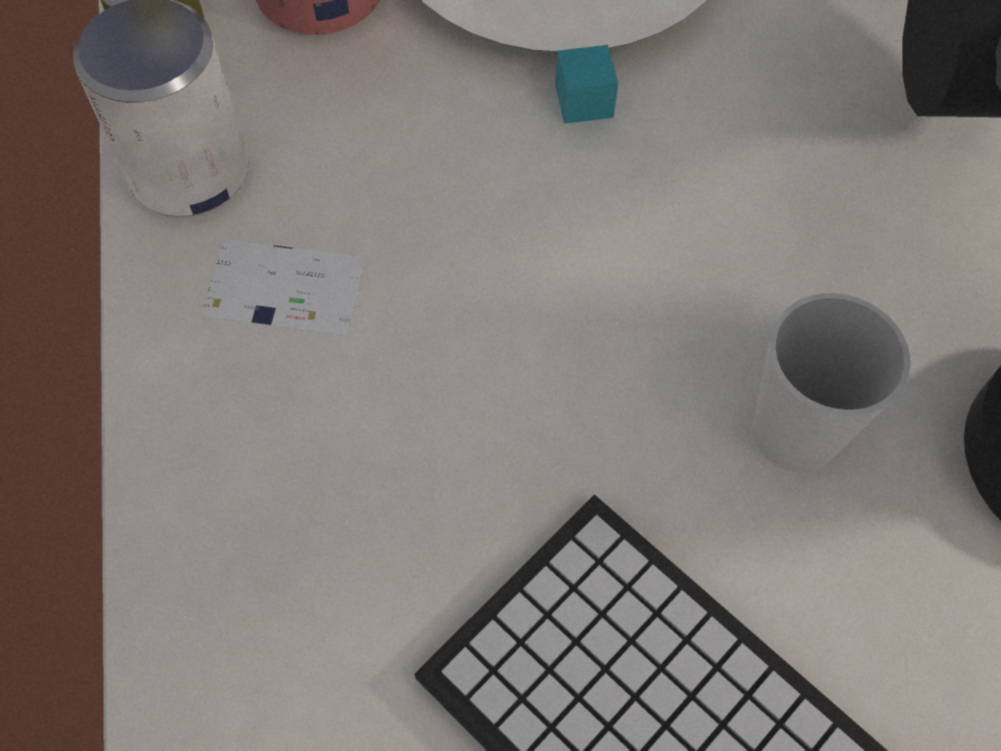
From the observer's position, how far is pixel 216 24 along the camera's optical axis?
0.767 m

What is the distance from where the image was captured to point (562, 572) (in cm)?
57.4

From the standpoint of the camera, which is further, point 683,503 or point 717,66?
point 717,66

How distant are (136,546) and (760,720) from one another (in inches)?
12.78

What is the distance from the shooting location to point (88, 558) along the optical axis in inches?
54.64

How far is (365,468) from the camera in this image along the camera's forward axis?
61.8cm

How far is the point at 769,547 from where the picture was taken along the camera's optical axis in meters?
0.598

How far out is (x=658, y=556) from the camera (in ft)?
1.906

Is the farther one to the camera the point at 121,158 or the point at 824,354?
the point at 121,158

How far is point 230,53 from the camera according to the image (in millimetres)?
756

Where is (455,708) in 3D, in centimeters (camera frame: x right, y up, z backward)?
(-2.2, -15.8, -54.6)

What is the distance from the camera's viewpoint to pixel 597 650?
1.823ft

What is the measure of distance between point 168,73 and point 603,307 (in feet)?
0.884

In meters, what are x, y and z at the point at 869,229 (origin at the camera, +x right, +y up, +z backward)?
(0.222, 0.088, -0.692)

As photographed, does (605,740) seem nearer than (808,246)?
Yes

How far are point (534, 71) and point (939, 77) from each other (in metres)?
0.255

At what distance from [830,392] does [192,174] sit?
1.238 ft

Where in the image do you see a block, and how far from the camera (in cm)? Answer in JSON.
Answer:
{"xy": [586, 83], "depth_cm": 70.3}
